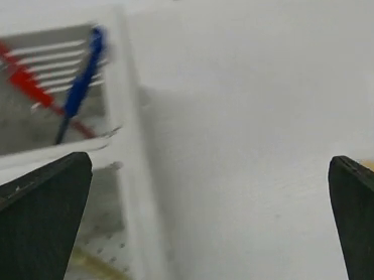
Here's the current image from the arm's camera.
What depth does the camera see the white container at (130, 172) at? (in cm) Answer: approximately 21.7 cm
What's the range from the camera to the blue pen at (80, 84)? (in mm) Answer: approximately 242 mm
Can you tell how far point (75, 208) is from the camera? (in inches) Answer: approximately 5.6 in
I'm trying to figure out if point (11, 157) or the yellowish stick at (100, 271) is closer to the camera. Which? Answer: point (11, 157)
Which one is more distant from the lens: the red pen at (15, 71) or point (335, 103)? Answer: point (335, 103)
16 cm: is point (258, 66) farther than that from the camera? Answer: yes
